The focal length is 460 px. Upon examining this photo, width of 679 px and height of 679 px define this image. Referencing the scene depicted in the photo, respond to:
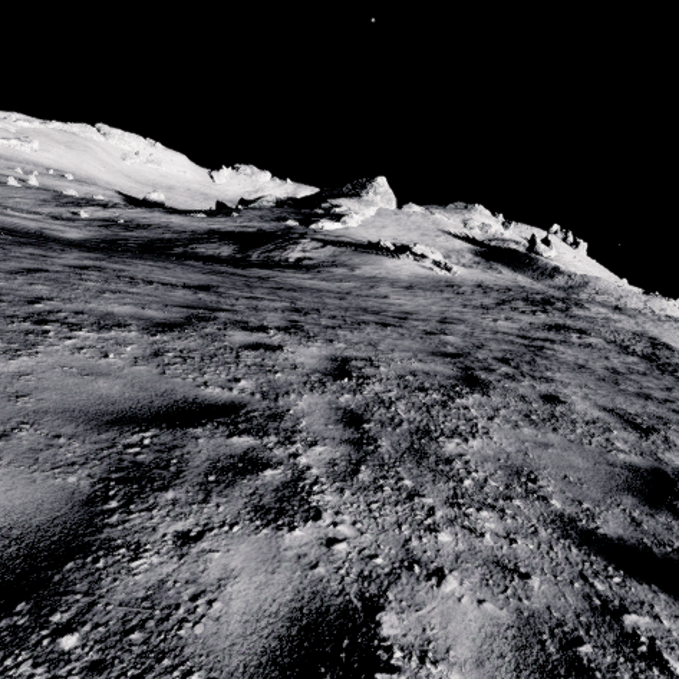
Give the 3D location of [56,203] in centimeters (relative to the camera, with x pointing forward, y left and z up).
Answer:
(4548, 2963, 1433)

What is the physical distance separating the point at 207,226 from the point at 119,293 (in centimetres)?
4326

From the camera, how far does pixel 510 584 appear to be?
7.87ft

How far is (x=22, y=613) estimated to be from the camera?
5.02ft

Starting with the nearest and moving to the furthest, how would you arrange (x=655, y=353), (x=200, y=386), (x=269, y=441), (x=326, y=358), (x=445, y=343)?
(x=269, y=441) → (x=200, y=386) → (x=326, y=358) → (x=445, y=343) → (x=655, y=353)

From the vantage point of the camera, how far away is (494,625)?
210 cm

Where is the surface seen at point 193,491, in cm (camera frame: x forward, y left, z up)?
(242, 77, -79)

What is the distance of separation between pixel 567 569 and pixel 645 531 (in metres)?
1.09

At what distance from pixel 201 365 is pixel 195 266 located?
11573 mm

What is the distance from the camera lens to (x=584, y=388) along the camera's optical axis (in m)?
8.38

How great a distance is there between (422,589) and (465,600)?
0.20 meters

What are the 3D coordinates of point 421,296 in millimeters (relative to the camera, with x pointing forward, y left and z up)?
(22128, -3848, 2140)

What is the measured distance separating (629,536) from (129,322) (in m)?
4.97

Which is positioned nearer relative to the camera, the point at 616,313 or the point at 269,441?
the point at 269,441

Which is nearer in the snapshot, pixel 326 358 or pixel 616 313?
pixel 326 358

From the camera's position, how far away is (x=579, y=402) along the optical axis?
6986 mm

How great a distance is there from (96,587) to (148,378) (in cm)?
221

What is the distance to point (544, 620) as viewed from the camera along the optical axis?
2.21 meters

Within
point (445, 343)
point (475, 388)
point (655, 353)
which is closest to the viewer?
point (475, 388)

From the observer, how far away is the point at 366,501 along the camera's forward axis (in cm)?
279

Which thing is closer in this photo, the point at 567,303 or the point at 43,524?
the point at 43,524

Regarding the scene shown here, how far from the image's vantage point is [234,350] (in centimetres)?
513

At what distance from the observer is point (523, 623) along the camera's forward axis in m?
2.16
